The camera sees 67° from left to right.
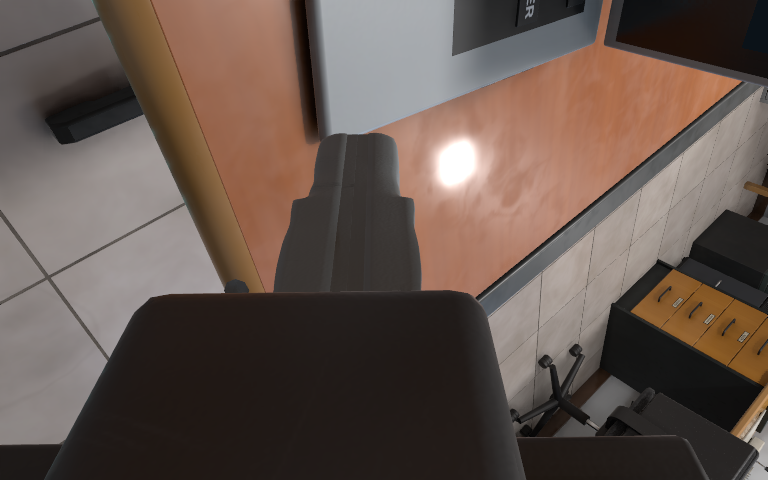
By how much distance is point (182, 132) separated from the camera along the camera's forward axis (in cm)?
25.6

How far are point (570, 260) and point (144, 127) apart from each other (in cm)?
192.0

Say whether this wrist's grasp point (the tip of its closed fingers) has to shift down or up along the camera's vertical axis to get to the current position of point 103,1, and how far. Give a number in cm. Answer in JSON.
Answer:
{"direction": "up", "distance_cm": 6.8}

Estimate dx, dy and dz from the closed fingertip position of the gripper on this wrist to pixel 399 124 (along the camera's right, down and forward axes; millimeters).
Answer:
(16, -45, 174)

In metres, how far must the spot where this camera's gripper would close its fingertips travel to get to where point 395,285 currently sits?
0.071

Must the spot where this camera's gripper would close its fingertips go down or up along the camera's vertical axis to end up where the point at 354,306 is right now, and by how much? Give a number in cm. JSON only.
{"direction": "down", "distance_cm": 2.9}

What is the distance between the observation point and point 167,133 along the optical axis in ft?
0.841

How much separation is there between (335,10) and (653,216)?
2976mm

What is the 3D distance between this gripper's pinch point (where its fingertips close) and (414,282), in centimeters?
7.1

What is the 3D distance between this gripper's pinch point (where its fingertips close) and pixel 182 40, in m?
0.118

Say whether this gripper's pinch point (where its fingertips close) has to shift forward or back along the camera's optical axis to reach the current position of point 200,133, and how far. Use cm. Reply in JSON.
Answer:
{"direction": "forward", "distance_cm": 9.3}

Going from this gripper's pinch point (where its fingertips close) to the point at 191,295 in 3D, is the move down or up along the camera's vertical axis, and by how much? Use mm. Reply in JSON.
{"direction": "down", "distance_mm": 28}

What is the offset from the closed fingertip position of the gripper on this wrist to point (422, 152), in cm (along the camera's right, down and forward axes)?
(3.2, -3.3, 19.9)

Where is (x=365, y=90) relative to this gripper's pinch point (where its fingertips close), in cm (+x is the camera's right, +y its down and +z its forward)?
(-0.2, -5.4, 12.9)

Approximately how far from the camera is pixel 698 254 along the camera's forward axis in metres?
3.589

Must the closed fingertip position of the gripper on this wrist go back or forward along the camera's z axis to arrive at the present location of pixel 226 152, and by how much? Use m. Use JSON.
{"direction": "forward", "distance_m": 0.106}

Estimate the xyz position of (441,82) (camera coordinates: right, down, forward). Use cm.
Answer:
(3.3, -9.1, 33.1)

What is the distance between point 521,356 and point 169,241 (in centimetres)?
185.0

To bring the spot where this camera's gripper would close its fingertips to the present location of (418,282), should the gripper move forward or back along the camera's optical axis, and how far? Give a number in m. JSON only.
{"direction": "back", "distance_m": 0.062}

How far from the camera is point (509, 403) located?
2732 millimetres
